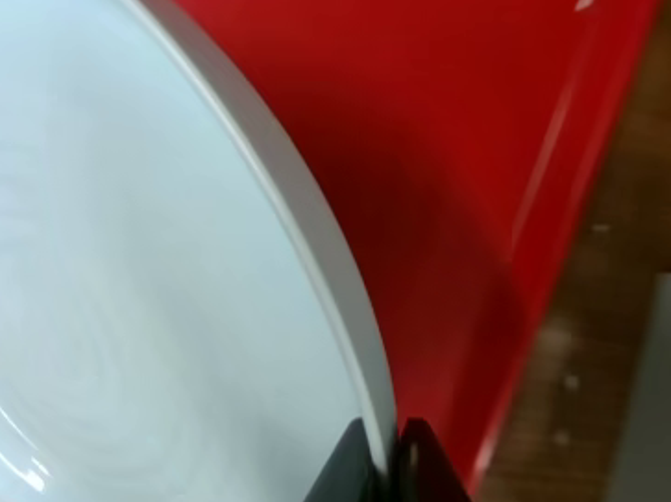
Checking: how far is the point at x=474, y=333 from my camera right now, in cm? Somewhere near 24 cm.
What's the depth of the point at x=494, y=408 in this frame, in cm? 25 cm or so.
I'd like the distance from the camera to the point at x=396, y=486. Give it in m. Maybe 0.08 m.
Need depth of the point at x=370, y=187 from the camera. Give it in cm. Depth: 23 cm.
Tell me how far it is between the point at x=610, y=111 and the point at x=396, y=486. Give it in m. The distance is about 0.20 m.
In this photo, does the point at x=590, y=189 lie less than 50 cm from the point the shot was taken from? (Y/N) Y
